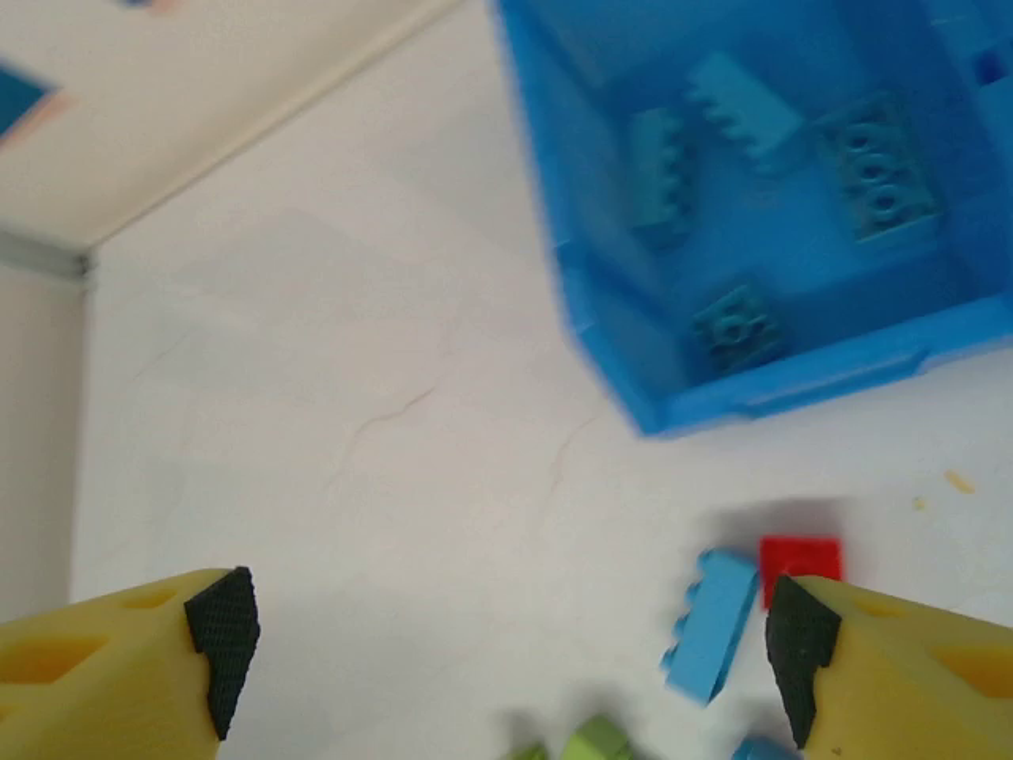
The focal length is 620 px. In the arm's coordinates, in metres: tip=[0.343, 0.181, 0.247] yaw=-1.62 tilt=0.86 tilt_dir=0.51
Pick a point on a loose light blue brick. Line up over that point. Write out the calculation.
Loose light blue brick: pixel (713, 619)
Spot straight below the gripper: (765, 556)
Gap right in the picture ≈ -0.023 m
Gap up in the picture ≈ -0.027 m
Picture right, in the arm's axes = (cos(yaw), sin(yaw)) = (cos(-1.62), sin(-1.62)) = (-0.049, -0.999)
Picture up, in the arm's axes = (-sin(yaw), cos(yaw)) = (0.999, -0.049)
Move = gap right * picture right + gap up * picture up = -0.023 * (-0.049, -0.999) + (-0.027) * (0.999, -0.049) = (-0.026, 0.024) m
Target = tip + move = (0.343, 0.181) + (-0.026, 0.024) = (0.317, 0.205) m
Distance to move = sqrt((-0.026)^2 + 0.024^2) = 0.035 m
Lined up before the move (within 0.02 m)? 0.035 >= 0.02, so no
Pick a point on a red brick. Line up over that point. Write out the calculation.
Red brick: pixel (800, 561)
Spot straight below the gripper: (765, 556)
Gap right in the picture ≈ 0.013 m
Gap up in the picture ≈ -0.002 m
Picture right, in the arm's axes = (cos(yaw), sin(yaw)) = (cos(-1.62), sin(-1.62)) = (-0.049, -0.999)
Picture up, in the arm's axes = (-sin(yaw), cos(yaw)) = (0.999, -0.049)
Move = gap right * picture right + gap up * picture up = 0.013 * (-0.049, -0.999) + (-0.002) * (0.999, -0.049) = (-0.003, -0.013) m
Target = tip + move = (0.343, 0.181) + (-0.003, -0.013) = (0.340, 0.168) m
Distance to move = sqrt((-0.003)^2 + (-0.013)^2) = 0.013 m
Lined up before the move (within 0.02 m)? 0.013 < 0.02, so yes
